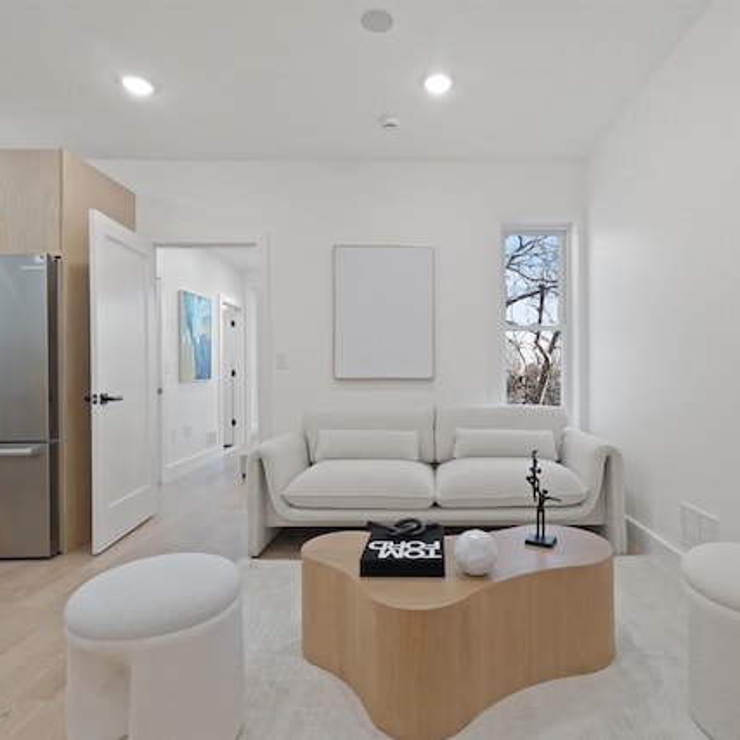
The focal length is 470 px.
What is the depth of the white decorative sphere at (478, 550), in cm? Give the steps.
Edges: (476, 529), (476, 577)
Real size ≈ 15.2 cm
Size in pixels = 577 − 529 = 48 px
Distance from the camera = focal length × real size / size in pixels = 470 × 15.2 / 48 = 148.8 cm
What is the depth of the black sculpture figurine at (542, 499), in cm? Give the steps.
Edges: (537, 451), (536, 546)
Real size ≈ 35.9 cm
Size in pixels = √((537 − 536)² + (546 − 451)²) = 95 px
Distance from the camera = focal length × real size / size in pixels = 470 × 35.9 / 95 = 177.6 cm
